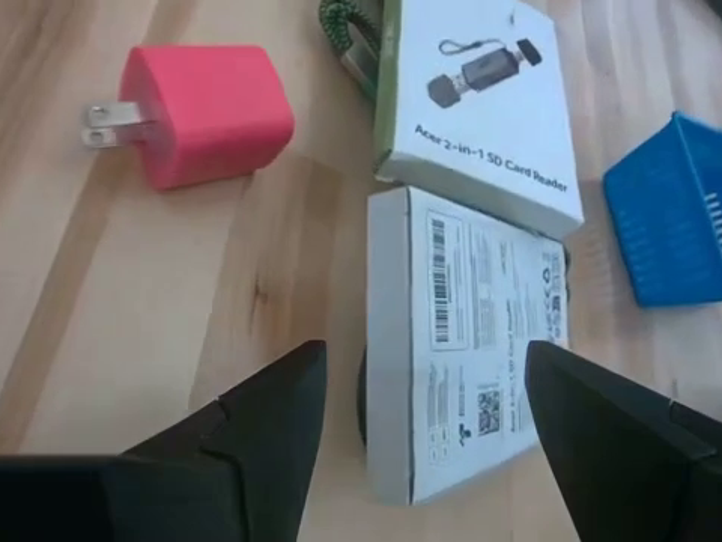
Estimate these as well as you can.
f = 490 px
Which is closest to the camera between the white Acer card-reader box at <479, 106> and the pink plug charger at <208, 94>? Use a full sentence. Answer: Checking the white Acer card-reader box at <479, 106> against the pink plug charger at <208, 94>, the one with less depth is the pink plug charger.
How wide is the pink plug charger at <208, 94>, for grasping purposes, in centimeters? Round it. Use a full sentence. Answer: The pink plug charger at <208, 94> has a width of 6 centimeters.
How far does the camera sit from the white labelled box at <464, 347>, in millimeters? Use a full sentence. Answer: The white labelled box at <464, 347> appears at a camera distance of 148 millimeters.
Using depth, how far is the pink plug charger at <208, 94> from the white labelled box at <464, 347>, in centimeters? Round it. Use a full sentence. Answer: The white labelled box at <464, 347> lies at a distance from the pink plug charger at <208, 94> of about 10 centimeters.
